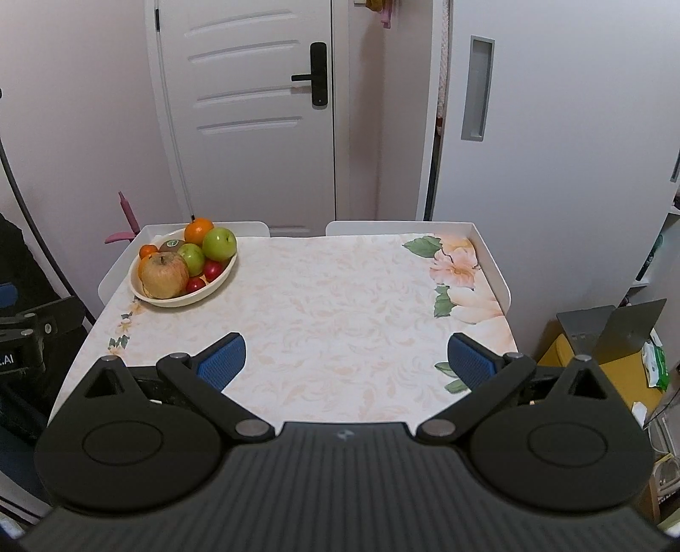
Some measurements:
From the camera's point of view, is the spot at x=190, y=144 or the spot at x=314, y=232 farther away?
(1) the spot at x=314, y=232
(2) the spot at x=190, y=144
(1)
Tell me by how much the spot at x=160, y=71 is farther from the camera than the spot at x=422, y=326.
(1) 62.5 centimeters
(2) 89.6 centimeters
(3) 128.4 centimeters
(1)
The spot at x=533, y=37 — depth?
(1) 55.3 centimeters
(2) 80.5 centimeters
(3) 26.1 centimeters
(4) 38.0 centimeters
(4)
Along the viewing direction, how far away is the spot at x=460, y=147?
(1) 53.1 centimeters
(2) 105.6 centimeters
(1)
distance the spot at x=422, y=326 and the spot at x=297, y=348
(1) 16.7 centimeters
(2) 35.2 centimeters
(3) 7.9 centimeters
(1)
